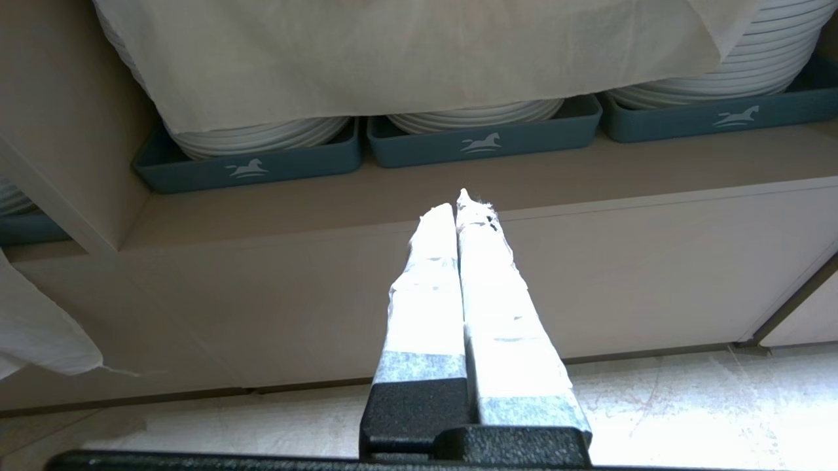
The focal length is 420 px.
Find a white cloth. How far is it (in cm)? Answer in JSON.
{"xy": [249, 63], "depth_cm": 39.2}
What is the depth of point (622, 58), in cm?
39.2
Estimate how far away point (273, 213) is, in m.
0.45
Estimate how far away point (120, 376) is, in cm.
64.9
